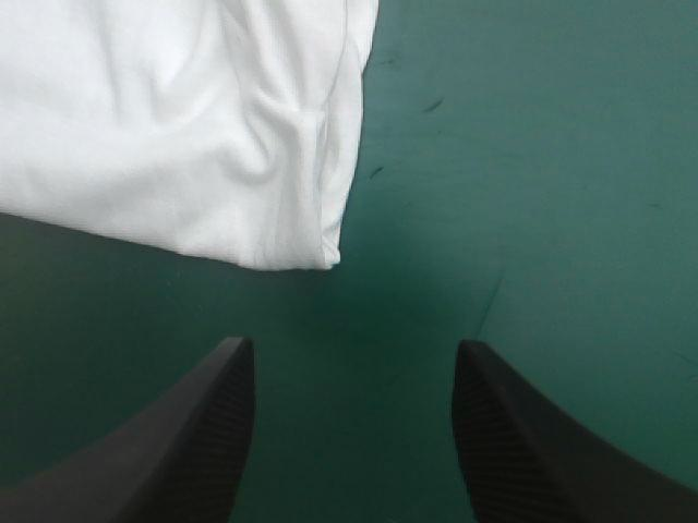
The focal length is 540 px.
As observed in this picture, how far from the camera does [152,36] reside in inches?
7.64

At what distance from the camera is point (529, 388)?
3.82 inches

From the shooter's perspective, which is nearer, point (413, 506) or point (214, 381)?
point (214, 381)

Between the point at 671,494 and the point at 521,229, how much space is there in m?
0.138

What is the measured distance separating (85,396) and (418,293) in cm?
13.2

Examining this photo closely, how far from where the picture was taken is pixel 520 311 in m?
0.198

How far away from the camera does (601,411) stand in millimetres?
198

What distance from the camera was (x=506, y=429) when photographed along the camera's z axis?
8.8cm

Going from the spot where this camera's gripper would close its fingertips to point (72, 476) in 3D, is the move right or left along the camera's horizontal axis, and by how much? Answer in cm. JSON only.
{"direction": "left", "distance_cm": 3.6}

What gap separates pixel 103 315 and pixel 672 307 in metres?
0.209

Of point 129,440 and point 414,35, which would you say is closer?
point 129,440

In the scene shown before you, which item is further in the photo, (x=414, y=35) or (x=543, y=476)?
(x=414, y=35)

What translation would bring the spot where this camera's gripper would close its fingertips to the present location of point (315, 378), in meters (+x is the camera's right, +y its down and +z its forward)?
(-0.013, 0.021, 0.080)

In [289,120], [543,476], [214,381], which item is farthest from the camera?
[289,120]

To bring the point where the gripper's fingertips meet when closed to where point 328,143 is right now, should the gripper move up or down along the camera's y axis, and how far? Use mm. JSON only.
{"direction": "up", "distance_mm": 65}

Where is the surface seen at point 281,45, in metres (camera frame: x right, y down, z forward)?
(-0.023, -0.067, 0.191)

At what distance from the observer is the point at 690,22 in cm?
19.4

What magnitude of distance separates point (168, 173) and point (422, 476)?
0.145 metres

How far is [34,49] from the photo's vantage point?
196 millimetres

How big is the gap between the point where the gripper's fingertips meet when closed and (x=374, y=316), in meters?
0.079

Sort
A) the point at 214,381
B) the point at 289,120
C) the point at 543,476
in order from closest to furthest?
the point at 543,476, the point at 214,381, the point at 289,120

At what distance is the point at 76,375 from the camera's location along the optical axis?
20.6cm

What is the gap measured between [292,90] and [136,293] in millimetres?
96

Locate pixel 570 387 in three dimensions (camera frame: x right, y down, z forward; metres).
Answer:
(0.081, 0.055, 0.198)

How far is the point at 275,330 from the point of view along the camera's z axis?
202mm

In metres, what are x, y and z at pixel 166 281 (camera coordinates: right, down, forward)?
(-0.068, 0.017, 0.204)
